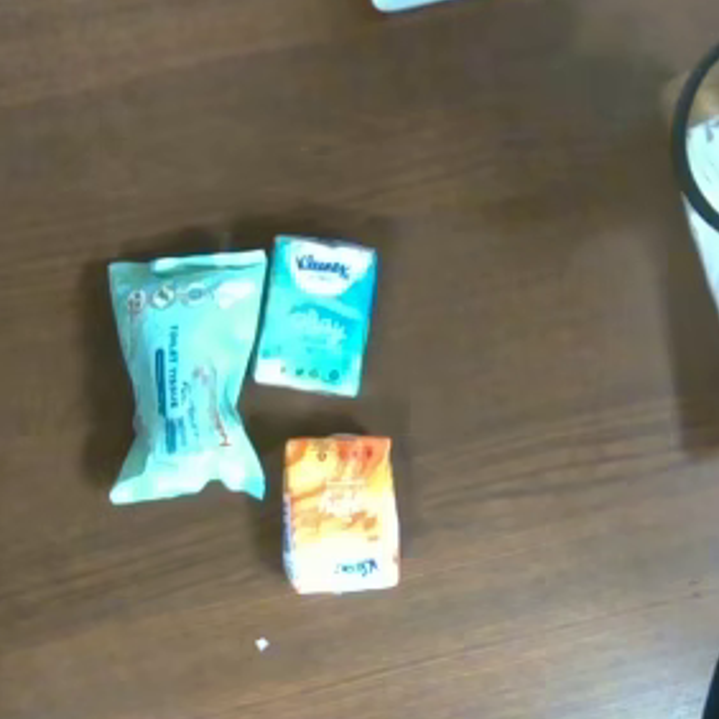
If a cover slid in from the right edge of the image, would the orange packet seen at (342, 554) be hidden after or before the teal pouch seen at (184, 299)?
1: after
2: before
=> 2
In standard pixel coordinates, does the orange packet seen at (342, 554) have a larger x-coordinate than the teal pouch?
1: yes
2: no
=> 1
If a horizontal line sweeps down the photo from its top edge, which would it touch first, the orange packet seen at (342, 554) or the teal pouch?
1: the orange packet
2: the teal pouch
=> 2
